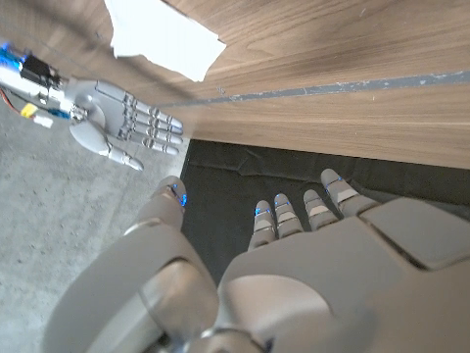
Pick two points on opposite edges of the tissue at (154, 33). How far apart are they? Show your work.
Real span ≈ 16.1 cm
Edge pixels: (111, 20), (219, 54)
Span in pixels = √((219 - 111)² + (54 - 20)²) = 113 px
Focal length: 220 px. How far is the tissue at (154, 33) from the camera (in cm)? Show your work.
Depth = focal length · real span / span in pixels = 220 · 16.1 / 113 = 31.3 cm
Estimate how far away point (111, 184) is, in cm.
83.1
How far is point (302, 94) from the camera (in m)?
0.372
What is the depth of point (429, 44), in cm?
21.3
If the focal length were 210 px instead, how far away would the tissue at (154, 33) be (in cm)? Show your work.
Depth = focal length · real span / span in pixels = 210 · 16.1 / 113 = 29.9 cm
